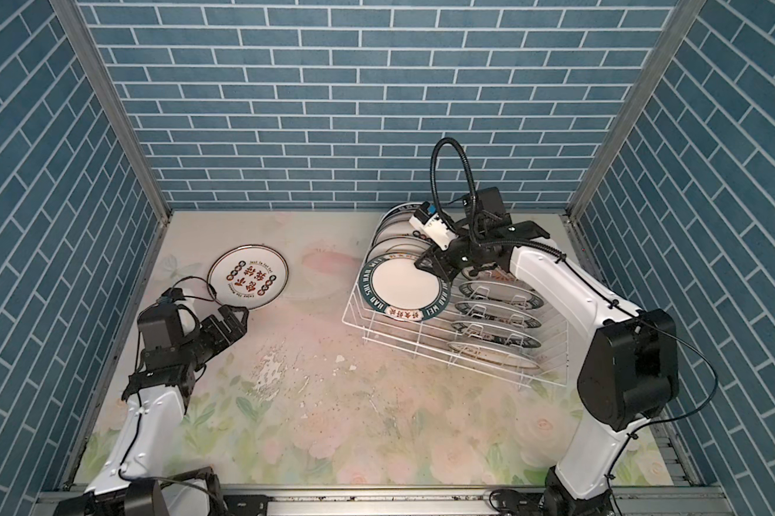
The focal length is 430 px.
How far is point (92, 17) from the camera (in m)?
0.862
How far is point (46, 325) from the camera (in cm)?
79.5
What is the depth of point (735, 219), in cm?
75.2
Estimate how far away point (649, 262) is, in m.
0.970
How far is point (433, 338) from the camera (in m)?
0.968
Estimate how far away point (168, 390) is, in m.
0.584
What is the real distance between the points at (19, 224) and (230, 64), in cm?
51.0
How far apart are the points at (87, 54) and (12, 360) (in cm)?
60.9
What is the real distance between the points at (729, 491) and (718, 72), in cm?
75.7
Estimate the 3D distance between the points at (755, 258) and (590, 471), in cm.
46.0
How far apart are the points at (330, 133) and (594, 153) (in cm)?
69.2
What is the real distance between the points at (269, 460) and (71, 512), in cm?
44.8
